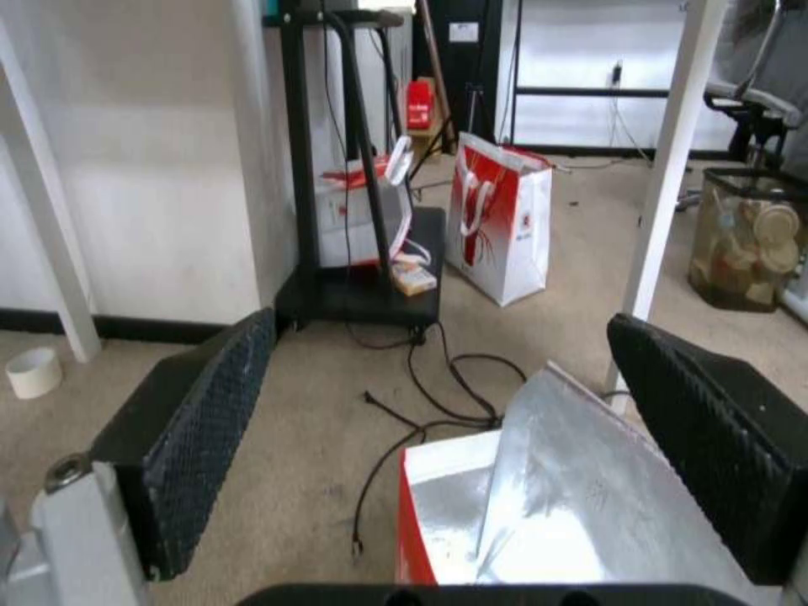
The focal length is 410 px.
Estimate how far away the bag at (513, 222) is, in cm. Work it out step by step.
True size ≈ 29.6 cm
Edges: (449, 215), (549, 226)
Size in the image = sqrt((549 - 449)^2 + (226 - 215)^2) = 101 px
Distance from the camera = focal length * true size / size in the image = 410 * 29.6 / 101 = 120.2 cm
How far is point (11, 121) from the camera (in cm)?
77.9
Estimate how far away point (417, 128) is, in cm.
235.0
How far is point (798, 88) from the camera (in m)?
1.154
